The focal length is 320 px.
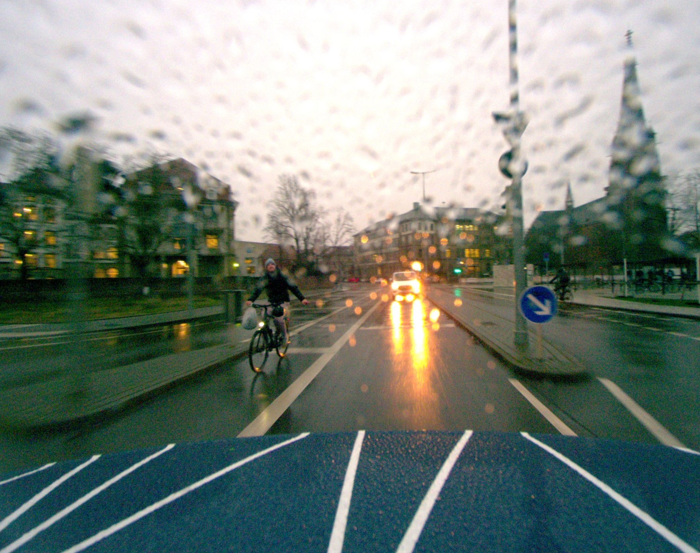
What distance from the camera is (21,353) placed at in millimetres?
8853

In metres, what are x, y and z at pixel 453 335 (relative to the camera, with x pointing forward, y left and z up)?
(8.28, -2.76, -1.56)

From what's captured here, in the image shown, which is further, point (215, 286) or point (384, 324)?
point (215, 286)

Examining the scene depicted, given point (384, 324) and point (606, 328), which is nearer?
point (606, 328)

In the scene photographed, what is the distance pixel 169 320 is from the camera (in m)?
14.9

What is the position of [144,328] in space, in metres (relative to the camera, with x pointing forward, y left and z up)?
(12.97, 8.09, -2.06)

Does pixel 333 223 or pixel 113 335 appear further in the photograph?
pixel 333 223

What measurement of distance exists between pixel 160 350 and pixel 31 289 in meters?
41.0

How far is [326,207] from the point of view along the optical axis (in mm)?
61657

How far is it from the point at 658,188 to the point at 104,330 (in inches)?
3083

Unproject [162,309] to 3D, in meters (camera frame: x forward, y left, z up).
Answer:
(18.84, 10.76, -1.86)

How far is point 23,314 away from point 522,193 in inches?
815

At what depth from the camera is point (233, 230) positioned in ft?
185

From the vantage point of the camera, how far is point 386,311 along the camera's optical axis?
1514cm

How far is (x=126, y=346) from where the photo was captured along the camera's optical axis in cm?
932

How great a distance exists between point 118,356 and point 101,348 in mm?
1836

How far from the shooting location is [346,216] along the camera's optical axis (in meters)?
60.9

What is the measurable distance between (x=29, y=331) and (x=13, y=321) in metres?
3.07

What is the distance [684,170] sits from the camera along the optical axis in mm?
53282

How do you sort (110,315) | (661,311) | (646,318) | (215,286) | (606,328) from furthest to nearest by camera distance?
(215,286)
(110,315)
(661,311)
(646,318)
(606,328)

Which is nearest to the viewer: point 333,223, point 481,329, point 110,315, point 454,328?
point 481,329

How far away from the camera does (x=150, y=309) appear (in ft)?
59.1

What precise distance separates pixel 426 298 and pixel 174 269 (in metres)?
45.9
